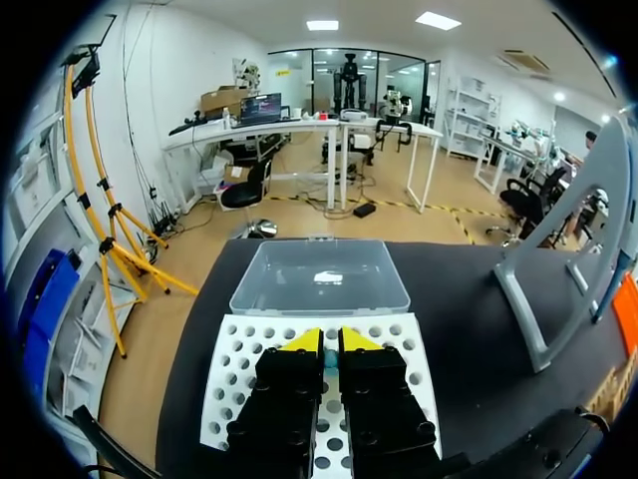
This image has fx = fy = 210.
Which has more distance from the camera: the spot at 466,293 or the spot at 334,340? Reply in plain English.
Farther: the spot at 466,293
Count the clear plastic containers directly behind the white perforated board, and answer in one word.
One
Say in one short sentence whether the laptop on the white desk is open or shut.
The laptop is open.
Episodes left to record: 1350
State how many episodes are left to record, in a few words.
1350 episodes
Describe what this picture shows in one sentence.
A gripper with black jaws and yellow tips is over a white board full of holes on a black-covered table, with a clear plastic container behind it and a workshop or lab-like office in the background.
